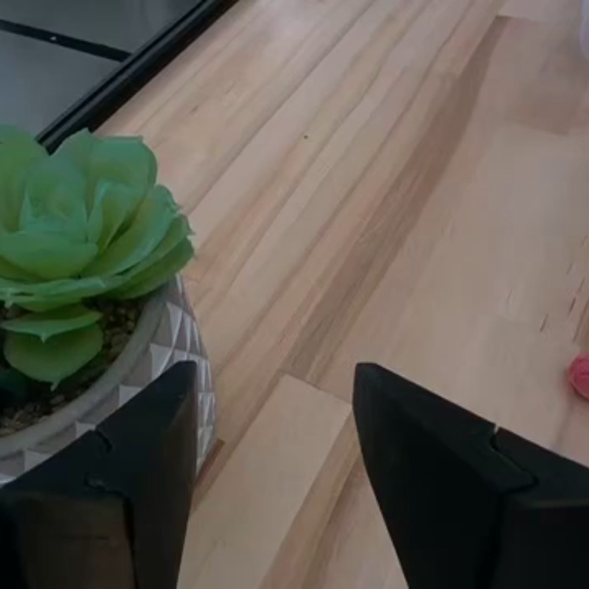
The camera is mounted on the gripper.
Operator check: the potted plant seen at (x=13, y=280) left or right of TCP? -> My answer: left.
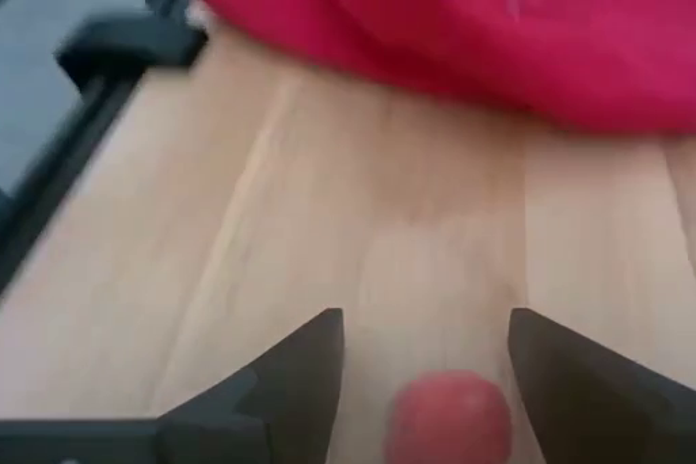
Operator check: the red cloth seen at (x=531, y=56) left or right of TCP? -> My answer: right.
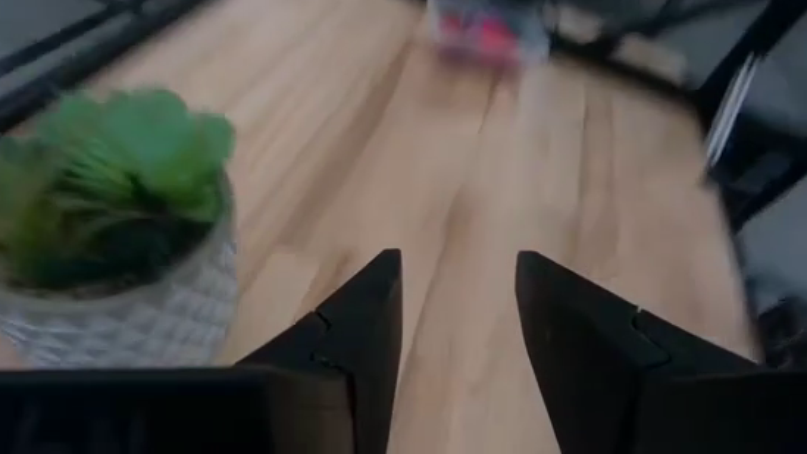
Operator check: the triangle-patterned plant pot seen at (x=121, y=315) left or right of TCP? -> My answer: left.
